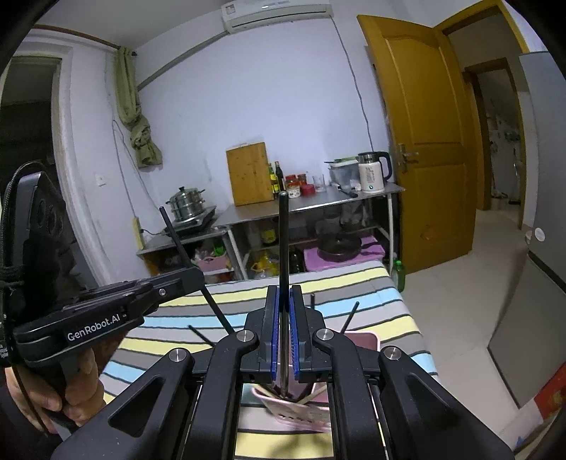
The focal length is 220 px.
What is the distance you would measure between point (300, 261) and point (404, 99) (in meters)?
1.410

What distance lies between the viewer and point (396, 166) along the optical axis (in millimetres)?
1205

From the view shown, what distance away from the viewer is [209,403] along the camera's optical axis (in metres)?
0.047

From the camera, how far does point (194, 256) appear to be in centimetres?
145.4

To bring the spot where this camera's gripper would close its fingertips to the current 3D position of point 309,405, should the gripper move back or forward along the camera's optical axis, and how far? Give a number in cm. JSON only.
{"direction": "forward", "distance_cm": 5.8}

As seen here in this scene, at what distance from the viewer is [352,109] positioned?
138.5 centimetres

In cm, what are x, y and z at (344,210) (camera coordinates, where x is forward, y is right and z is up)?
(153.5, 45.9, 19.6)

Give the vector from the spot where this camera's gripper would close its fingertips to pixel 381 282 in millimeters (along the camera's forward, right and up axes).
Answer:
(379, 257, -81)

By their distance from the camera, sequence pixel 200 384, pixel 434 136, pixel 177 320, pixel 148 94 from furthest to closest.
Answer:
1. pixel 148 94
2. pixel 434 136
3. pixel 177 320
4. pixel 200 384

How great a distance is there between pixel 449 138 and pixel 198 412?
1.773 m

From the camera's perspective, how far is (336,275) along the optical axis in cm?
59.5

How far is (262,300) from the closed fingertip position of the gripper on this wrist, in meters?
0.462

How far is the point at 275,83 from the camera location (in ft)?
4.403

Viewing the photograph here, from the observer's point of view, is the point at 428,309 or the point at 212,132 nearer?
the point at 428,309

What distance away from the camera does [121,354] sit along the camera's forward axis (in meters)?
0.419

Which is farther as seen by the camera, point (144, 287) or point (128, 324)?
point (144, 287)

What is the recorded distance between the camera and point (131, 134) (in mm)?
1311

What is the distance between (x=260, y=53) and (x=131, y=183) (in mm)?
1420

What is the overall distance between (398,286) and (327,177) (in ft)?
3.148

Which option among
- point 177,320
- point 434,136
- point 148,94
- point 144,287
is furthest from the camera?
point 148,94

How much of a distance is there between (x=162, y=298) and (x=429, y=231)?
171.4 cm

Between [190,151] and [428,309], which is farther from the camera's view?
[190,151]

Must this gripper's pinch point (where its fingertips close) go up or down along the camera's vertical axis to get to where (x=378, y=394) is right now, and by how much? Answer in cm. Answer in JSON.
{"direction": "down", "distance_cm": 2.0}

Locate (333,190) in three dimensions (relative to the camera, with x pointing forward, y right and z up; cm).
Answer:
(148.3, 36.5, 32.9)

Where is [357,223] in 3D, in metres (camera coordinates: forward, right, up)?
(1.552, 0.569, 0.103)

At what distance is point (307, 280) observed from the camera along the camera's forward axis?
60.9cm

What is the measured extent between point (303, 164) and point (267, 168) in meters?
0.274
